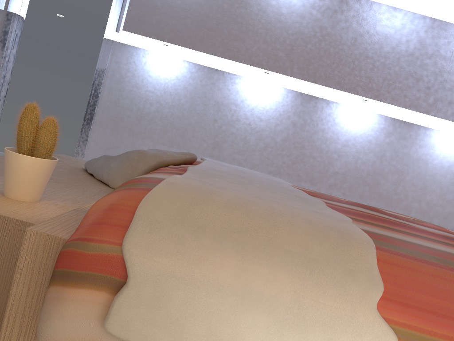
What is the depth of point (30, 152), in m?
1.071
